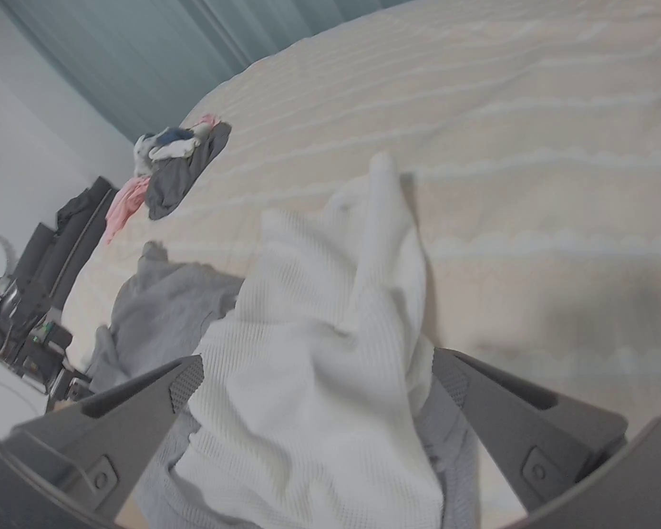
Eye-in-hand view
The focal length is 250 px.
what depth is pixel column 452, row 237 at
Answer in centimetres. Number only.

17.3

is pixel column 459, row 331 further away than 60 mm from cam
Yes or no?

yes

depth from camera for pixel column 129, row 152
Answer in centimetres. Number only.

176.8

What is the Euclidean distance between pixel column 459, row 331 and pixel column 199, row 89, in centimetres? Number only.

193.4

